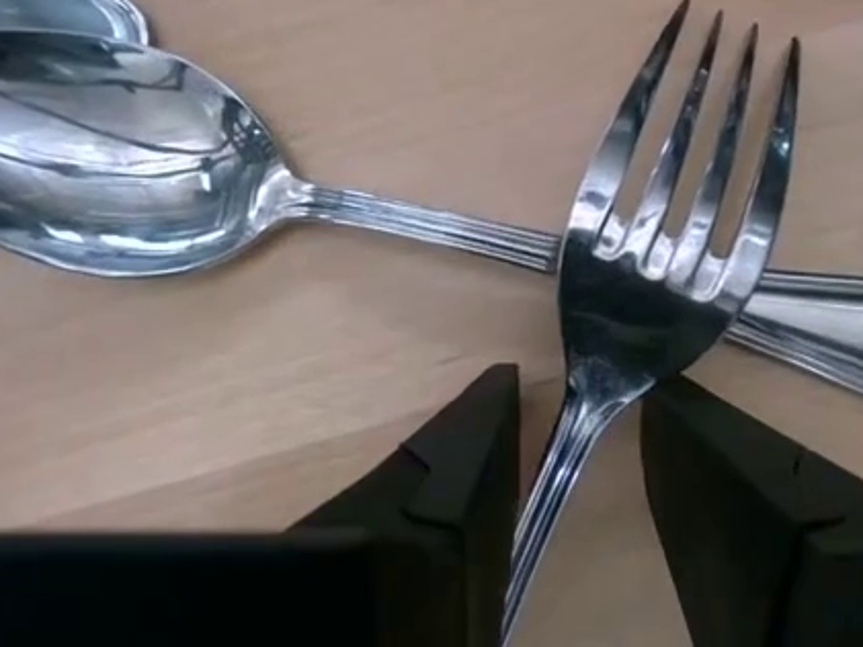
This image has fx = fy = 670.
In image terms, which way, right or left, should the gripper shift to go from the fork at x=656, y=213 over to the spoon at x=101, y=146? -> left
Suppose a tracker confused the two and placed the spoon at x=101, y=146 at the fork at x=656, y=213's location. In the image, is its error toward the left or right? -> right
